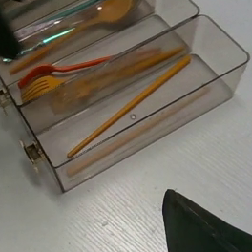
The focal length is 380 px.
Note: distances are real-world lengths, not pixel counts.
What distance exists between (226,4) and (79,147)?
27.5cm

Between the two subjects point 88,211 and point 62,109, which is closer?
point 88,211

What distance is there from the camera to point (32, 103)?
366mm

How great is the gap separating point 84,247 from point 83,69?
8.48 inches

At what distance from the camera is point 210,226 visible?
0.107m

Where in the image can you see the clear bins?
(215,82)

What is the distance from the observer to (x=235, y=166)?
393mm

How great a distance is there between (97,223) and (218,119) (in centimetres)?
17.3

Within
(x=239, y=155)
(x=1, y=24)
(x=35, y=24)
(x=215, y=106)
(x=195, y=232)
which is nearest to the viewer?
(x=195, y=232)

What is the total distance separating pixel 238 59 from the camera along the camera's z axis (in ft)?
1.328

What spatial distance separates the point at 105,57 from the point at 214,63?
0.125 m

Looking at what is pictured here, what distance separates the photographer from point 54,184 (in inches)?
15.01

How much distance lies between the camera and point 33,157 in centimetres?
35.6

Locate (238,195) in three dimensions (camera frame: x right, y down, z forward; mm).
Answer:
(109, 68, 377)

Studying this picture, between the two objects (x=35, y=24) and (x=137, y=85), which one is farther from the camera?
(x=35, y=24)

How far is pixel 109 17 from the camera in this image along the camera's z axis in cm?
48.5

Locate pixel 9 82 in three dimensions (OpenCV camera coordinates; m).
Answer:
(-0.141, -0.053, 0.448)

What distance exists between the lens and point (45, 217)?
0.363 meters
